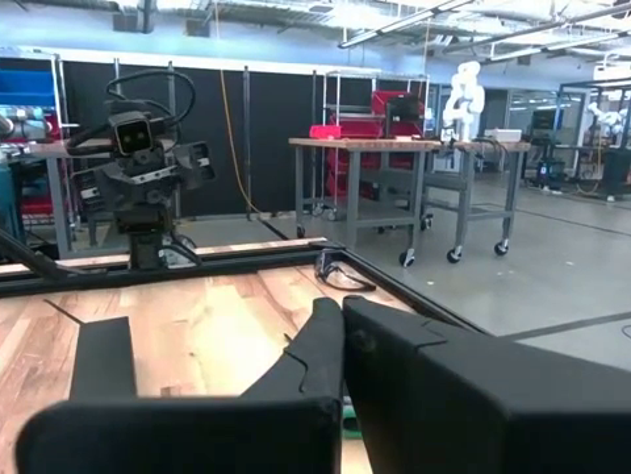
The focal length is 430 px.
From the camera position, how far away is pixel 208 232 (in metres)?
3.491

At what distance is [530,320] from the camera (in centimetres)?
254.2

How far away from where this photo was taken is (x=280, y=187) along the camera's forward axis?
13.469 feet

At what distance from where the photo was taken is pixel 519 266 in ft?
11.265

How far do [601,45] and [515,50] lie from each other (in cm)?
109.7

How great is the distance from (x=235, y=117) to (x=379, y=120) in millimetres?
1300

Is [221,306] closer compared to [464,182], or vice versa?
[221,306]

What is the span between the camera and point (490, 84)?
505.6cm

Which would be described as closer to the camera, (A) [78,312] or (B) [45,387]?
(B) [45,387]

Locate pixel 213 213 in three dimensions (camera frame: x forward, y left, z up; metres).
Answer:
(3.927, 0.950, 0.213)

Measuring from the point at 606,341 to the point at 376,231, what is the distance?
2232mm

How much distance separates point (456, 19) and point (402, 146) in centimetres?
278.4

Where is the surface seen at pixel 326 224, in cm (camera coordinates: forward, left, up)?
(379.7, -9.2, 11.0)

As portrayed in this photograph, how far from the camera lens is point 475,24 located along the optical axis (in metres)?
4.869

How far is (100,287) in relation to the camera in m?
0.676

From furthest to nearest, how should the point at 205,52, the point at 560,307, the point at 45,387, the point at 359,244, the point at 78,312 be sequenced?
the point at 205,52 > the point at 359,244 > the point at 560,307 > the point at 78,312 > the point at 45,387

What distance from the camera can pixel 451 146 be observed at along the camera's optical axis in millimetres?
3304

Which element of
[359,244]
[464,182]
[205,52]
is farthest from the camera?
[205,52]

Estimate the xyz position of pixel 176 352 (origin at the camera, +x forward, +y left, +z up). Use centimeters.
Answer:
(49.0, 16.3, -13.4)

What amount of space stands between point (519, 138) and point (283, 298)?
353.4 cm

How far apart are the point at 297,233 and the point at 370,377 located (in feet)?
11.121

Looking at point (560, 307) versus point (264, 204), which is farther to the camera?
point (264, 204)

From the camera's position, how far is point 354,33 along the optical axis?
4.742 metres
